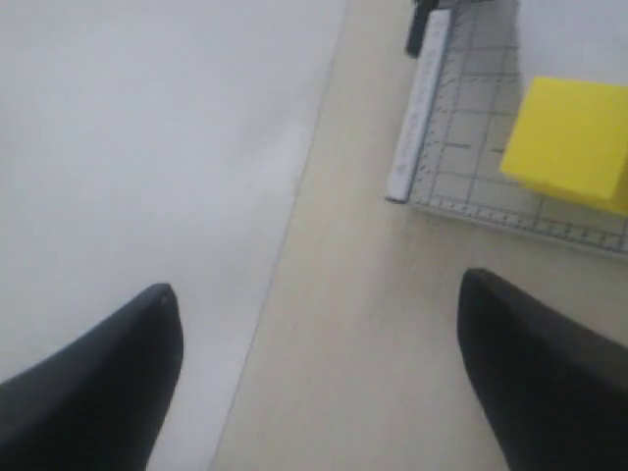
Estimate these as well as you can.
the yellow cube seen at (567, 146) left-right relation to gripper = right
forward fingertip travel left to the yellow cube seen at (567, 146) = 6.0 in
